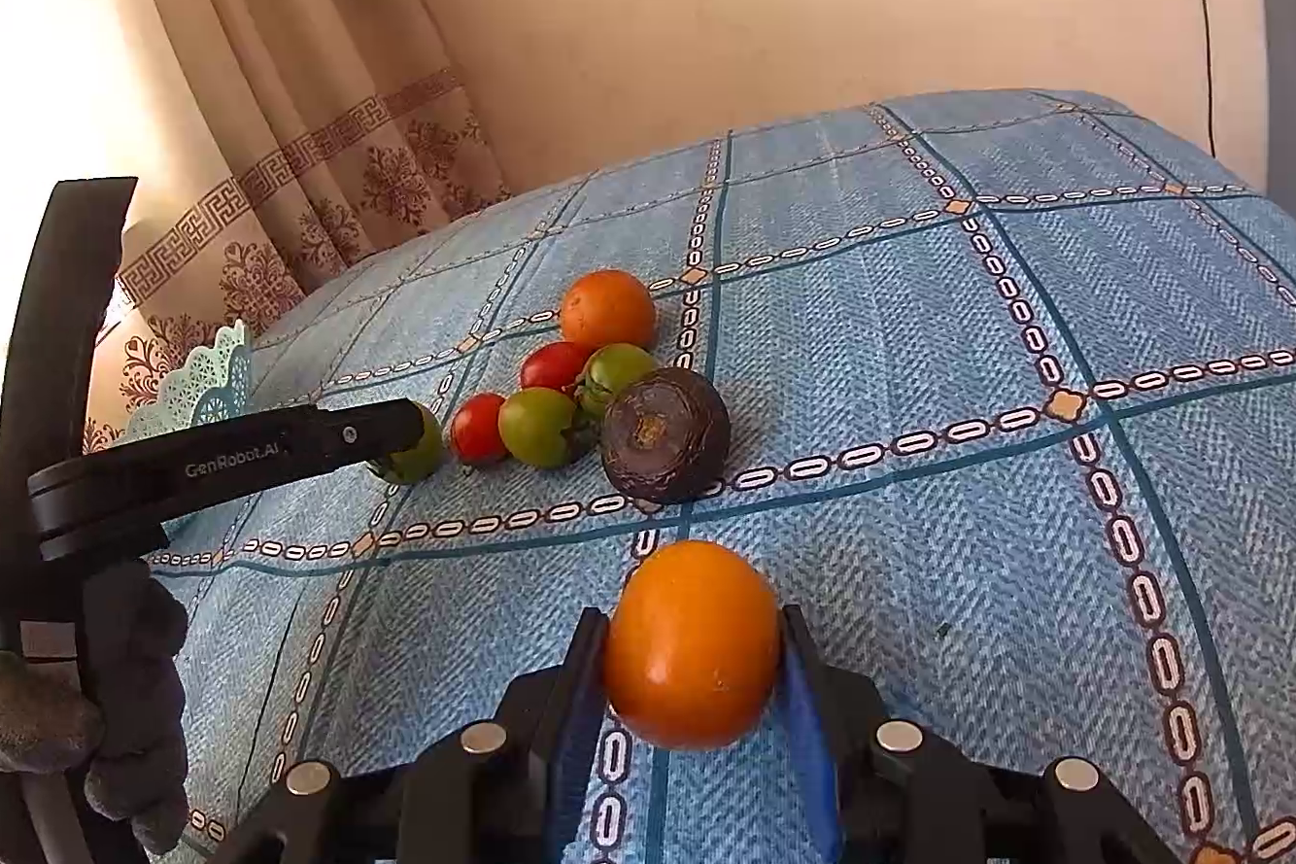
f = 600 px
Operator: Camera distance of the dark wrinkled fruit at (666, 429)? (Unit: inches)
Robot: 6.7
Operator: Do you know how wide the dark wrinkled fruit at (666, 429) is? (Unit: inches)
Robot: 1.5
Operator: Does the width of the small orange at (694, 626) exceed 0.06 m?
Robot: No.
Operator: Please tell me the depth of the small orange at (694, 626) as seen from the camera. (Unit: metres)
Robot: 0.100
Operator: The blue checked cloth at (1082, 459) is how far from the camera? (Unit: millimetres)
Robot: 135
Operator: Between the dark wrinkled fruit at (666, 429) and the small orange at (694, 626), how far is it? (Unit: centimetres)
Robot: 8.0
